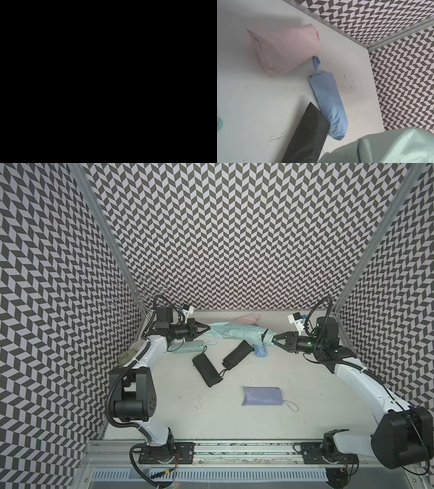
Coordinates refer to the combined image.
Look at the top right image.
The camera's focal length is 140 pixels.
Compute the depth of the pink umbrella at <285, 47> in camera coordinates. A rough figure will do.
About 32 cm.

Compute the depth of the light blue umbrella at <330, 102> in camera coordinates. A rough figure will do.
About 37 cm.

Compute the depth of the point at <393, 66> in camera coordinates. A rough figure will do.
About 75 cm.

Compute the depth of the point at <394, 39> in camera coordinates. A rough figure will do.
About 73 cm.

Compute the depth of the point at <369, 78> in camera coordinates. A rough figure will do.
About 75 cm.

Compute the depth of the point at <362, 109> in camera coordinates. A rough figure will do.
About 59 cm.

